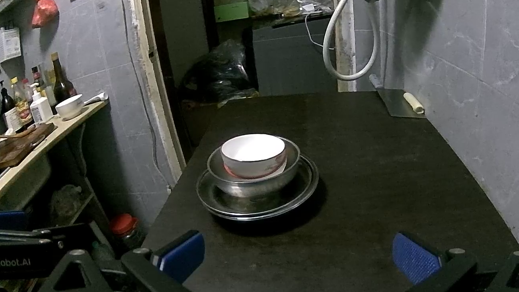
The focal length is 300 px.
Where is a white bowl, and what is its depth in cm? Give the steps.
Position in the image: (254, 155)
Endpoints: (222, 159), (285, 152)
Size in the image = √((285 - 222)² + (159 - 152)²) = 63 px
Actual size ≈ 8.3 cm
Distance = focal length × actual size / size in the image = 300 × 8.3 / 63 = 39.5 cm
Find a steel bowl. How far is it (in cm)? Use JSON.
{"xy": [242, 188], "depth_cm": 35.9}
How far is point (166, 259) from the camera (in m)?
0.095
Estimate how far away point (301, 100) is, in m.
0.736
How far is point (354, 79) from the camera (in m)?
0.915
